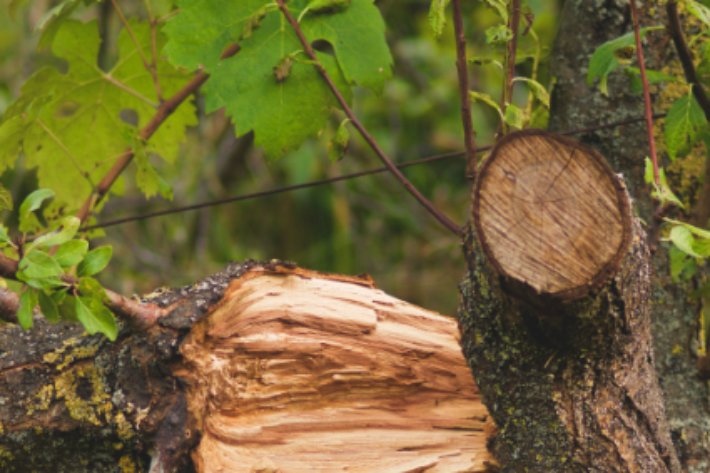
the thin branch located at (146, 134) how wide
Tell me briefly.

0.8 cm, roughly.

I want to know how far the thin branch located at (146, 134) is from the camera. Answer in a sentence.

I'd estimate 81.5 cm.

